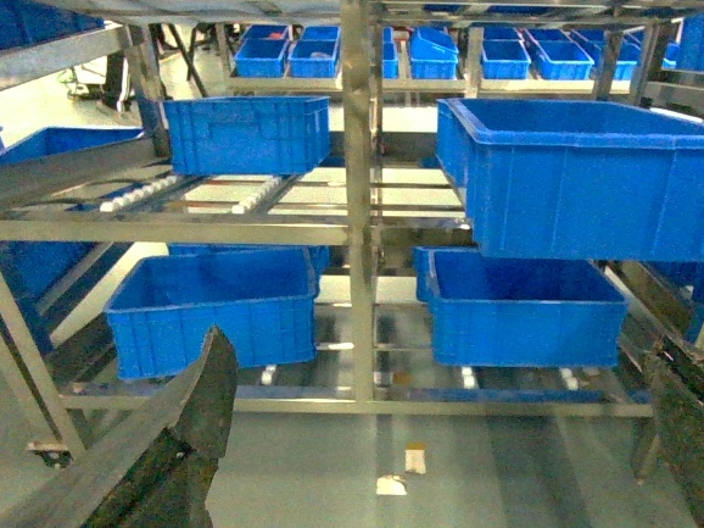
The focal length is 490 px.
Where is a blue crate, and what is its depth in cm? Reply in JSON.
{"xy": [221, 134], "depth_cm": 107.9}
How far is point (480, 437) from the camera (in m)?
1.302
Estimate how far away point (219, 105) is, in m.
1.057
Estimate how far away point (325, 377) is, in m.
1.432
